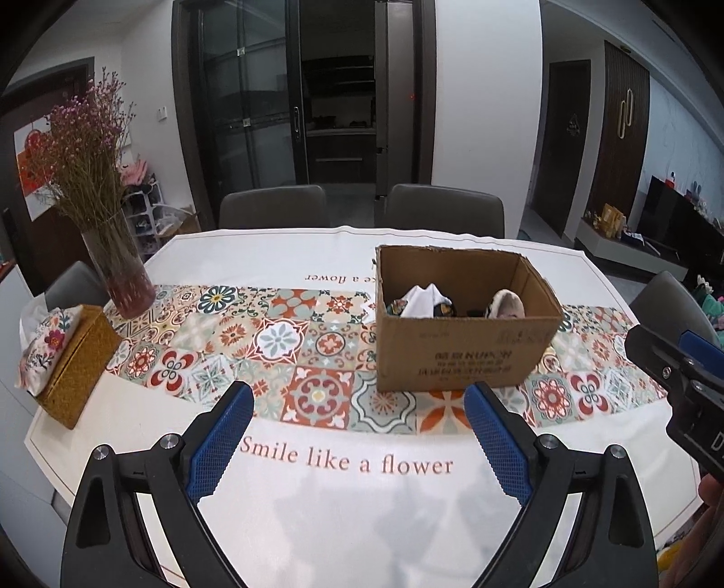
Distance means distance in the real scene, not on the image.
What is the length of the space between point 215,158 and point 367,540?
81.64 inches

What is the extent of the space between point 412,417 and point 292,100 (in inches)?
65.52

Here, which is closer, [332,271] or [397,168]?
[332,271]

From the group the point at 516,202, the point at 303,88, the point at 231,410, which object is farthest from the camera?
the point at 516,202

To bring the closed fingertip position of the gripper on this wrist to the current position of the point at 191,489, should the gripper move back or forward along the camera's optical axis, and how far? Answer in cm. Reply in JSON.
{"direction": "back", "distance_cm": 7.6}

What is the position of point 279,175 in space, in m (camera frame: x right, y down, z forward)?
(-0.513, -0.857, 1.612)

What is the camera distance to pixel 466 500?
25.9 cm

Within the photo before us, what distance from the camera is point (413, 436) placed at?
334 mm

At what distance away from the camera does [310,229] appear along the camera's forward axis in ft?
2.627

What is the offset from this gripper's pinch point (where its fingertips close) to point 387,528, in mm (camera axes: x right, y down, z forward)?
(33, 216, 111)

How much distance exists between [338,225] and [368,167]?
4.198 ft

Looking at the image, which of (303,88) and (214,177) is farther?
(214,177)

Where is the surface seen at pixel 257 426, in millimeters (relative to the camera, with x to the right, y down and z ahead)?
(-141, 165, 345)

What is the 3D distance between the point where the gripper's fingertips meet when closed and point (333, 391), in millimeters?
277

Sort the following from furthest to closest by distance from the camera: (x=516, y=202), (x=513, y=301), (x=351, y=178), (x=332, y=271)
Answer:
1. (x=351, y=178)
2. (x=516, y=202)
3. (x=332, y=271)
4. (x=513, y=301)

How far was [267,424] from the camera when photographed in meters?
0.348

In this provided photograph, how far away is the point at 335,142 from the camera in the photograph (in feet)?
9.974

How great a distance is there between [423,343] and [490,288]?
0.664ft

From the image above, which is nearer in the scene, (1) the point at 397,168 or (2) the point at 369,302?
(2) the point at 369,302

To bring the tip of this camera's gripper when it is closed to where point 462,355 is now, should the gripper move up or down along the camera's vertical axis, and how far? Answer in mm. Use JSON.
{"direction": "down", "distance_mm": 24}

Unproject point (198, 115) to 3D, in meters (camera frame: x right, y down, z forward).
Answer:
(-1.058, -1.275, 1.282)

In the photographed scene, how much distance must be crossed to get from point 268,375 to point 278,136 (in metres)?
1.578

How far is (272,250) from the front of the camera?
71.1 cm

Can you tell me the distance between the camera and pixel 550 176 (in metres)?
2.566

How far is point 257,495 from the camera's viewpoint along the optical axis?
0.270 metres

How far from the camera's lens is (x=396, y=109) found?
1323 mm

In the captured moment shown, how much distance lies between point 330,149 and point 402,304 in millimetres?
3414
